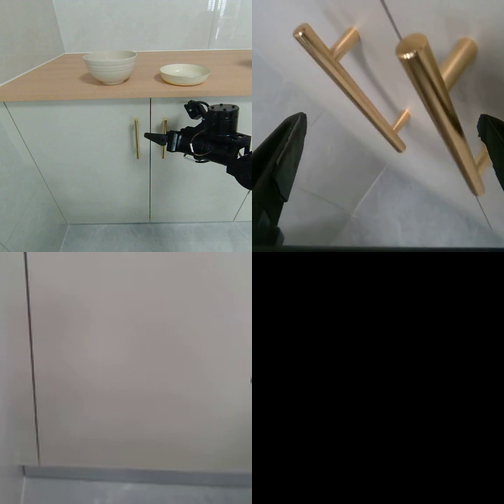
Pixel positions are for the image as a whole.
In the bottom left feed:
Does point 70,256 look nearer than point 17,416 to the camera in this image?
Yes

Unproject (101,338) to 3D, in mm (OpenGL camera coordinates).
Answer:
(-34, 52, -606)

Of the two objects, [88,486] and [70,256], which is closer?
[70,256]

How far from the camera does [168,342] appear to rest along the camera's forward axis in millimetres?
622

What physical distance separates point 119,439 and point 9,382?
21.7 cm

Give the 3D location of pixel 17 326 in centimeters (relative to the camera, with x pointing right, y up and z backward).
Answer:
(-14.0, 6.6, -57.7)

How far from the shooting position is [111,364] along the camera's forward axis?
0.64m

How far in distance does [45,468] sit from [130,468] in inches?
6.11

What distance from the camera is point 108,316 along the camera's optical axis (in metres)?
0.58

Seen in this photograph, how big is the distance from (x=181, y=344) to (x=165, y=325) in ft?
0.13

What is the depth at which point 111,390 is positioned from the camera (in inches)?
26.33

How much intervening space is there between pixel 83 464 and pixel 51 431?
10.2 centimetres

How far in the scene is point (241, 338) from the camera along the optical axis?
2.066 ft

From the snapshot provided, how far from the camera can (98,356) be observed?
0.62 m

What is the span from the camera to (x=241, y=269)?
56.3cm

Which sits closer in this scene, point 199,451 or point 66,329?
point 66,329

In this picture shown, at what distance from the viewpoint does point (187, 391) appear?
686mm

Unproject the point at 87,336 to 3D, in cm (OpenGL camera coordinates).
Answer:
(-5.2, 5.4, -60.1)

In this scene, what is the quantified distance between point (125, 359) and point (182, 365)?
0.08m

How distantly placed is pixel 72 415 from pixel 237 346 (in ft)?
0.84

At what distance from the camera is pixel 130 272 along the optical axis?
547 mm
